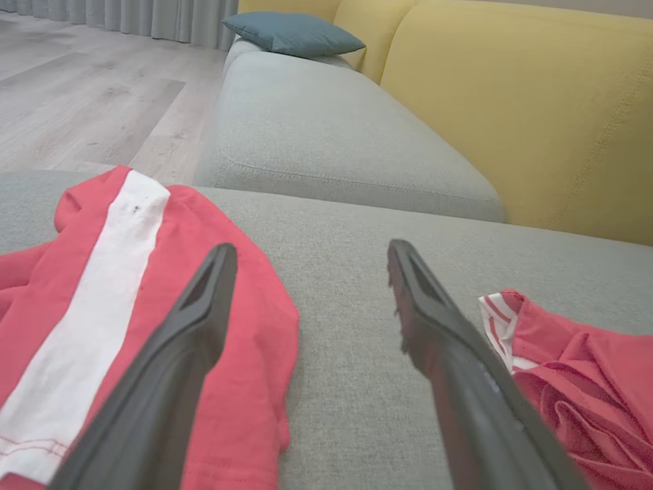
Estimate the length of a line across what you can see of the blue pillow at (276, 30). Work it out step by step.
Physical size ≈ 64.4 cm
Endpoints: (223, 20), (363, 47)
Size in the image = √((363 - 223)² + (47 - 20)²) = 143 px
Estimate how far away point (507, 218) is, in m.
0.773
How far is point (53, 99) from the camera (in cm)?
160.9
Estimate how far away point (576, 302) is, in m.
0.362
